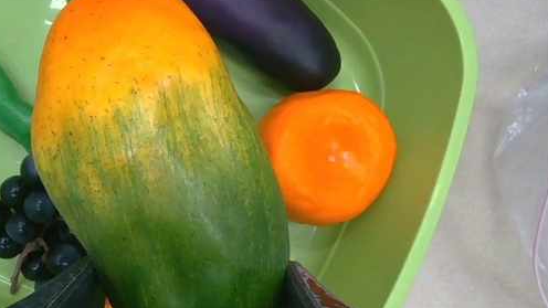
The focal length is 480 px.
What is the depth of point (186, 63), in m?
0.118
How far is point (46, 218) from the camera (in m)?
0.245
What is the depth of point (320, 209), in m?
0.257
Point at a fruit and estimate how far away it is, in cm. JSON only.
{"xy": [326, 130], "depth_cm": 25.5}
